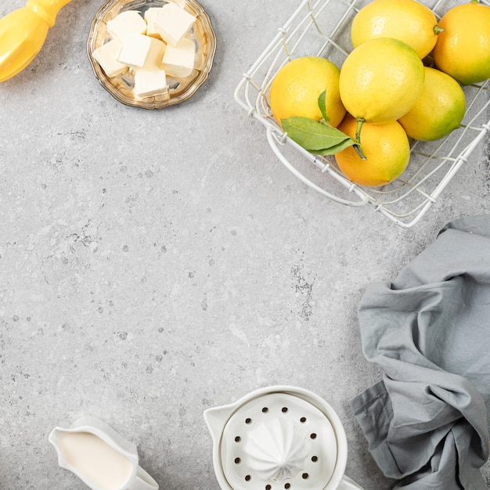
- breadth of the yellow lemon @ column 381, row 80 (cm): 7.1
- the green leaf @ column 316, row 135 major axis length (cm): 6.8
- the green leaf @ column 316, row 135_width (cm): 2.8
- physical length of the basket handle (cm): 11.5
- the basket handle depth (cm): 81.0
